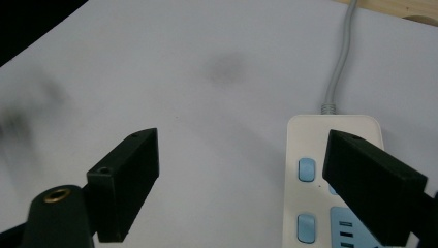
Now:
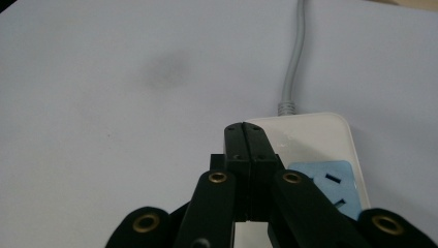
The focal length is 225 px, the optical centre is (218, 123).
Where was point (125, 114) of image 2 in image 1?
[190, 101]
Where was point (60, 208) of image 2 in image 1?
hidden
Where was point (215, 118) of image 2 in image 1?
[266, 111]
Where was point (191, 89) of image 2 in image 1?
[246, 85]
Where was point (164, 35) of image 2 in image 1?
[223, 37]
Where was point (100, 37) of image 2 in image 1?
[166, 34]
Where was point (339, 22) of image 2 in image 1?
[382, 37]
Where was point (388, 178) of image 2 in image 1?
hidden
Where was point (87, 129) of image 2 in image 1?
[158, 111]
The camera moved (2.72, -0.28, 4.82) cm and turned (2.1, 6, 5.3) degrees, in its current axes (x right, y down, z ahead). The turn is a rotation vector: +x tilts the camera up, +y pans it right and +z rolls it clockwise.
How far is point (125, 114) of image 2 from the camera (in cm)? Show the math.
In image 1: (190, 101)
Lens distortion: small
Without the rotation = (190, 101) rotated by (-2.1, -6, -5.3) degrees = (164, 113)
Parallax in x = 164 − 125 = 39 px
Pixels from centre = 164 − 218 = -54 px
Depth = (focal length × move right − pixels from centre × move ahead) / parallax = (225 × 2.72 − (-54) × 4.82) / 39 = (612 − (-260.28)) / 39 = 872.28 / 39 = 22.4 cm
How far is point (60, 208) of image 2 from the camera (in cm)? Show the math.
In image 1: hidden, so can't triangulate
Depth ≈ 19.1 cm
